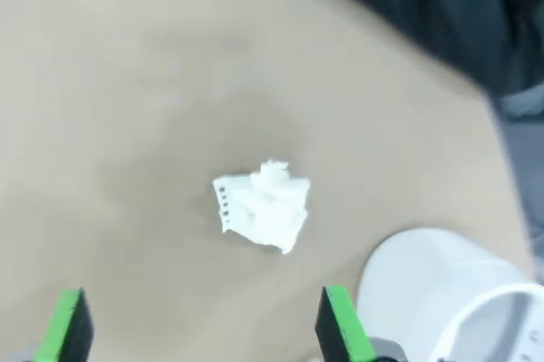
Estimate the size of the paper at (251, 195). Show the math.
Physical span ~ 8.2 cm
Edges: (213, 182), (306, 215)
Span in the image = sqrt((306 - 213)**2 + (215 - 182)**2) = 99 px
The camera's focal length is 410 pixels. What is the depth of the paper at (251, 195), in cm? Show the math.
Depth = focal length * physical span / span in the image = 410 * 8.2 / 99 = 34.0 cm
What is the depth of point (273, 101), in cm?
32.1
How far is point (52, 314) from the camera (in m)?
0.344
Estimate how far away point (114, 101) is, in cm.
30.5
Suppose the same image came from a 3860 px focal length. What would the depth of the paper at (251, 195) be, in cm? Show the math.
Depth = focal length * physical span / span in the image = 3860 * 8.2 / 99 = 319.7 cm
